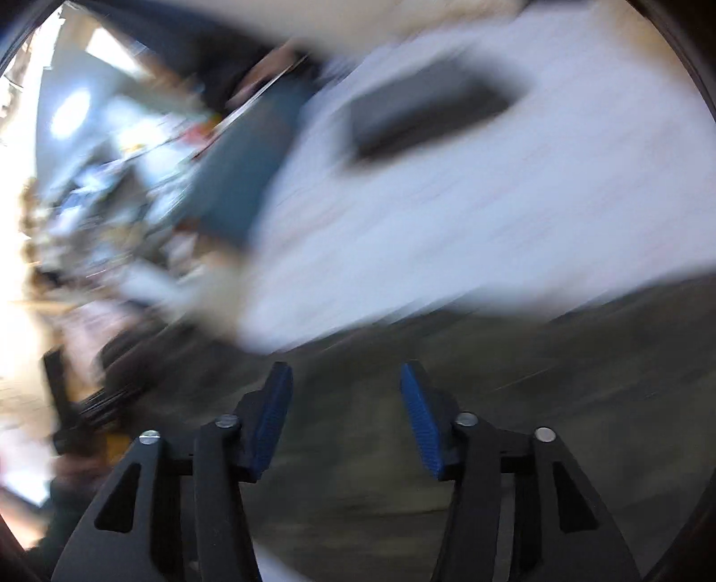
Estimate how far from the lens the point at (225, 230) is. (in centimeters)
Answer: Approximately 51.7 cm.
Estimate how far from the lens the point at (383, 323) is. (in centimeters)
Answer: Approximately 28.5 cm.
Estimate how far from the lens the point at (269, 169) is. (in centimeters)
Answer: Approximately 69.0 cm.
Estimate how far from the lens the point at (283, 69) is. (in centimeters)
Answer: Approximately 81.3 cm.
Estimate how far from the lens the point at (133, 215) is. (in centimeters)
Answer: Approximately 231.8 cm.
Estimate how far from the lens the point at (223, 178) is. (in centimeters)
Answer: Approximately 54.2 cm.
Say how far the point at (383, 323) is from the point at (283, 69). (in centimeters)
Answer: Estimated: 112.9 cm.
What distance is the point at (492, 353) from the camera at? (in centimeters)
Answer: The camera is 19.5 cm from the point at (492, 353).
